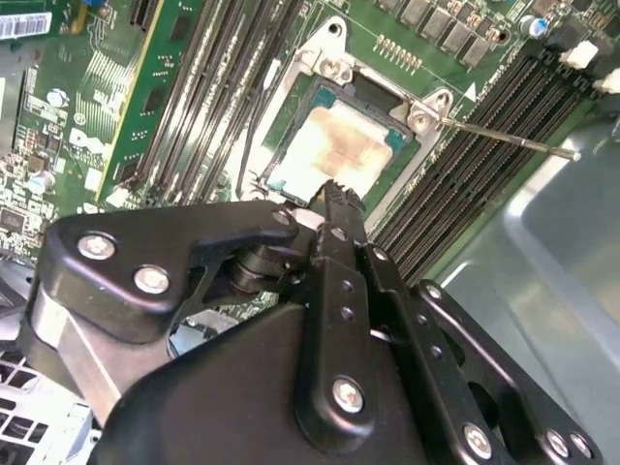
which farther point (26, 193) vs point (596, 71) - point (26, 193)
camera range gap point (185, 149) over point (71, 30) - 1.4 in
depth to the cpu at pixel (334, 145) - 6.7 in
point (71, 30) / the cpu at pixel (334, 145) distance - 4.4 in
